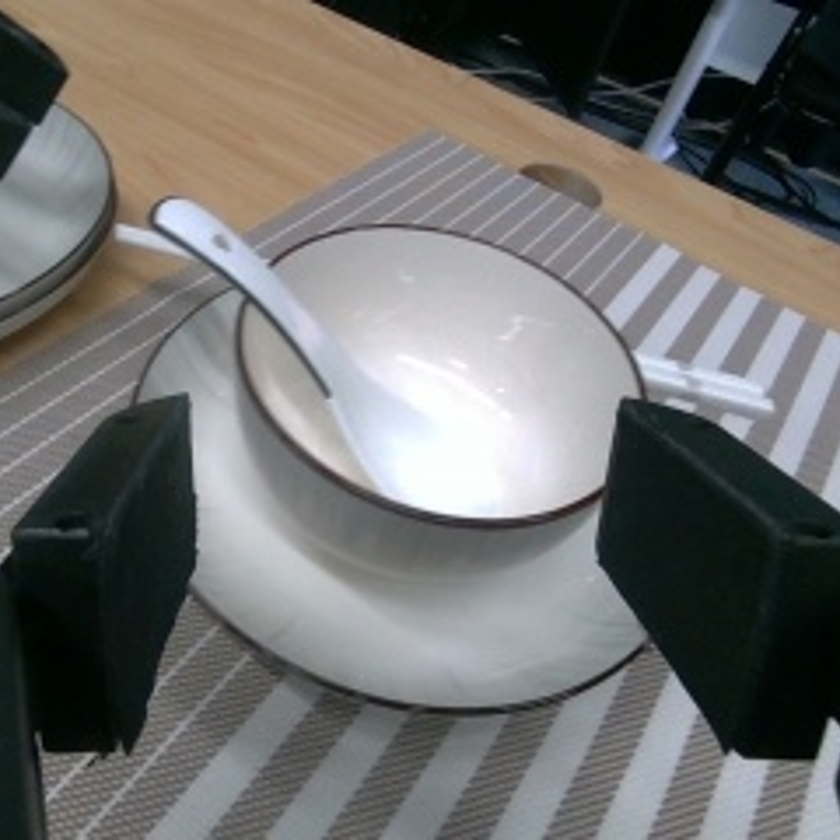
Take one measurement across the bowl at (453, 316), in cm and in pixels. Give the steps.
Real size ≈ 11.0 cm
Edges: (246, 385), (642, 385)
Size in pixels = 642 − 246 = 396 px
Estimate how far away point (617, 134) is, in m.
1.86
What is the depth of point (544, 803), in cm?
20.4
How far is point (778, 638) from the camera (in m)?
0.07
